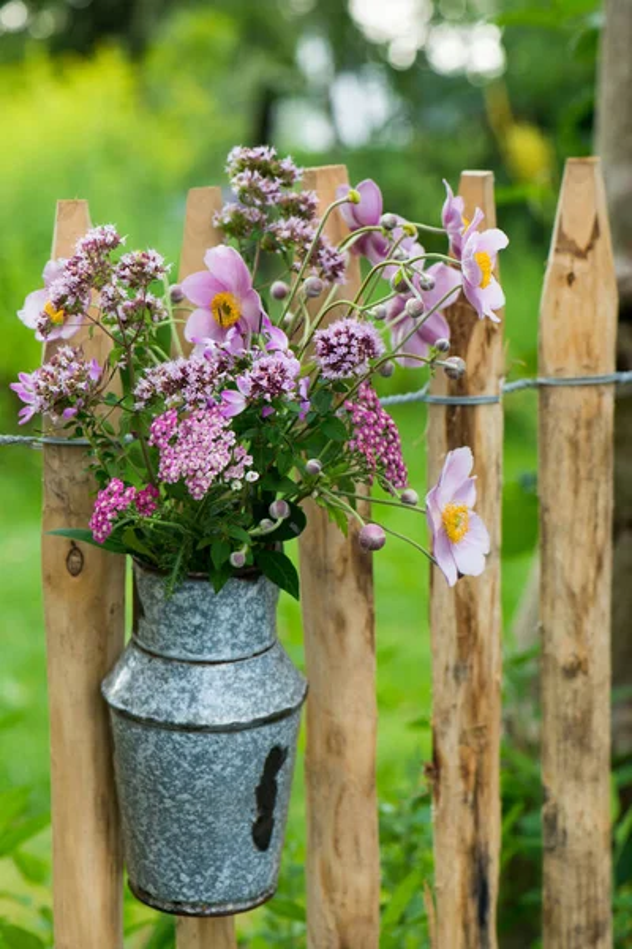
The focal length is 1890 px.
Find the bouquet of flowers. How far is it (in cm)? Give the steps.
Location: (259, 375)
Edge pixels: (22, 418), (501, 290)
Span in the image = sqrt((501 - 22)**2 + (418 - 290)**2) = 496 px
True span ~ 24.9 cm
Distance from the camera = focal length * true span / span in the image = 1890 * 24.9 / 496 = 94.9 cm
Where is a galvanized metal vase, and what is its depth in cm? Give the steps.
Location: (204, 745)
Edge pixels: (201, 913), (204, 581)
Span in the image = sqrt((204 - 201)**2 + (913 - 581)**2) = 332 px
True span ~ 17.2 cm
Distance from the camera = focal length * true span / span in the image = 1890 * 17.2 / 332 = 97.9 cm
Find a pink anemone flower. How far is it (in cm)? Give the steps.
Location: (457, 519)
Edge pixels: (452, 451), (454, 584)
Span in the image = sqrt((454 - 452)**2 + (584 - 451)**2) = 133 px
True span ~ 6.7 cm
Distance from the camera = focal length * true span / span in the image = 1890 * 6.7 / 133 = 95.2 cm
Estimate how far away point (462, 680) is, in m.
1.136
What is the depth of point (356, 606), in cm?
109.8
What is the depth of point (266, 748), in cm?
98.4
